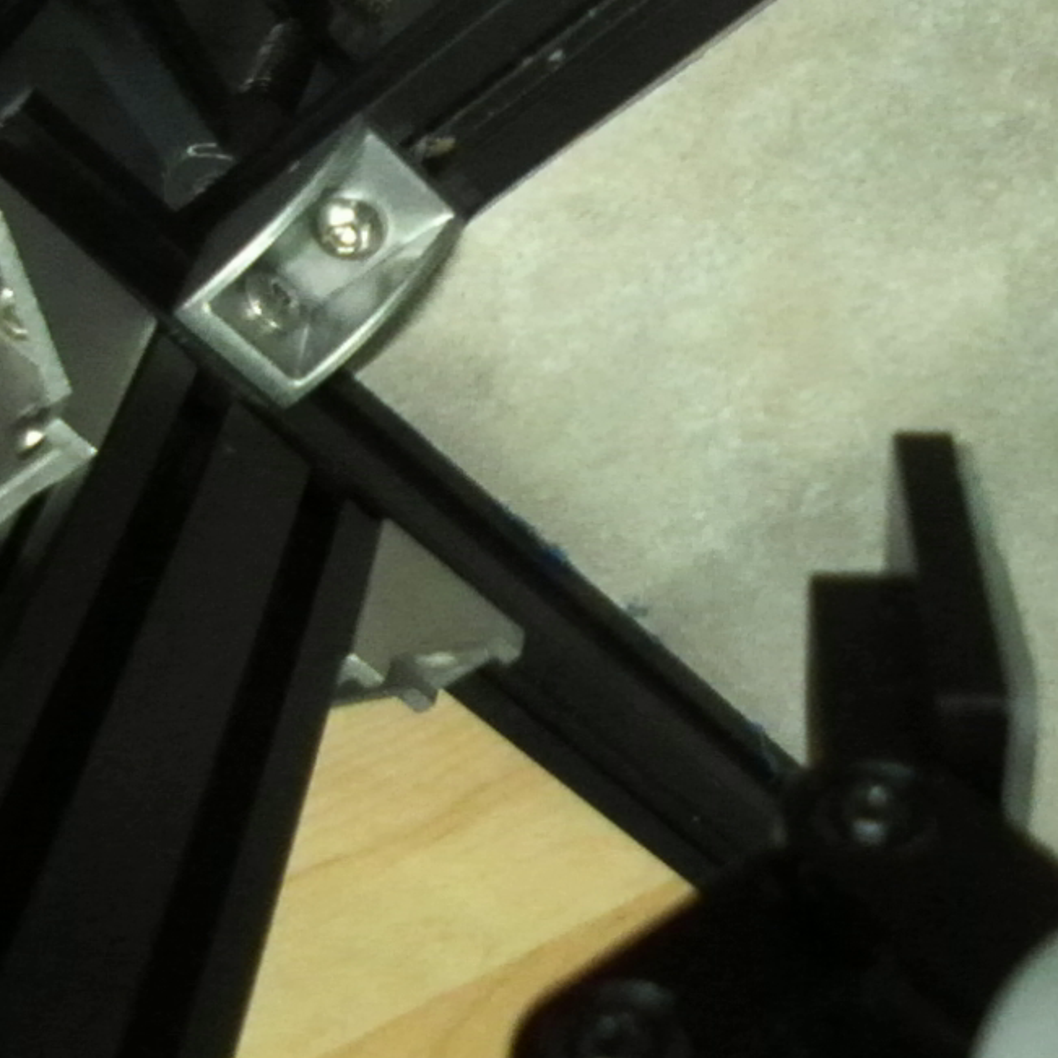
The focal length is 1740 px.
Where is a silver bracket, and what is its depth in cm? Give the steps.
Position in the image: (332, 247)
Edges: (222, 356), (414, 171)
Span in the image = sqrt((414 - 222)^2 + (356 - 171)^2) = 267 px
True span: about 3.4 cm
Depth = focal length * true span / span in the image = 1740 * 3.4 / 267 = 22.2 cm
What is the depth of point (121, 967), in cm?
16.6
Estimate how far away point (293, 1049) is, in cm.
34.9
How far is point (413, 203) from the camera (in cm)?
22.6
